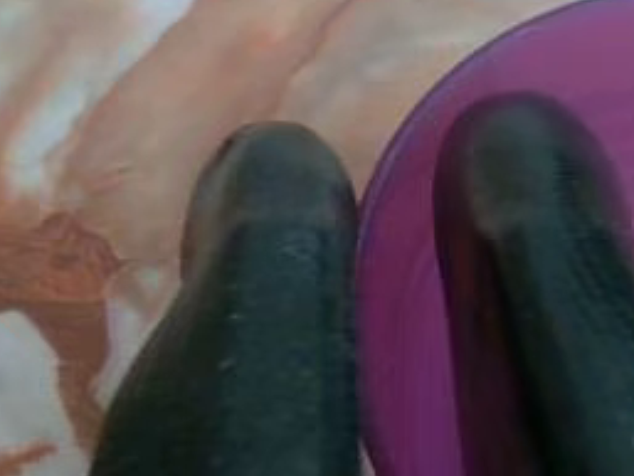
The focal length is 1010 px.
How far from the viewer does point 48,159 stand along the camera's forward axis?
0.707 feet

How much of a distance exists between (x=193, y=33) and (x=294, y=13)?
24mm

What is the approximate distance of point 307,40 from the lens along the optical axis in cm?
22.4

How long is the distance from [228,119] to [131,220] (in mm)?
31

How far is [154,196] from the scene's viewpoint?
0.684ft

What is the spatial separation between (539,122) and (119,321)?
0.120m

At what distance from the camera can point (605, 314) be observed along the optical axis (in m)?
0.069

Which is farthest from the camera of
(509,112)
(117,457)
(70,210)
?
(70,210)

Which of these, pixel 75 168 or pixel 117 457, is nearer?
pixel 117 457

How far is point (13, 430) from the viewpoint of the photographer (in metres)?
0.188

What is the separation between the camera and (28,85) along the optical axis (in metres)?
0.225

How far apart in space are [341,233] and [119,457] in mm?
26

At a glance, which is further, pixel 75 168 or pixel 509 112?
pixel 75 168

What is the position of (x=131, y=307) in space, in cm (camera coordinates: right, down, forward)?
(-3.6, 1.3, 19.8)

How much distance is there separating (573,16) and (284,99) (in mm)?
103

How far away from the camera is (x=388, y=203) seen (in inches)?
4.23

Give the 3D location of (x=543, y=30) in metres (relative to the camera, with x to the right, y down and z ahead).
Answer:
(0.028, -0.026, 0.121)

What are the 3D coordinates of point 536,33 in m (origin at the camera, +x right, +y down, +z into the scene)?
(0.027, -0.026, 0.121)

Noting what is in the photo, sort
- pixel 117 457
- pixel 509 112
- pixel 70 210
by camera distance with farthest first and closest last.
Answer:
pixel 70 210 → pixel 509 112 → pixel 117 457

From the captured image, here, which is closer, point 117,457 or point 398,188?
point 117,457

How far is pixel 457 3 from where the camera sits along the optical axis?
0.738 ft

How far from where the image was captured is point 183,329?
7.1 cm
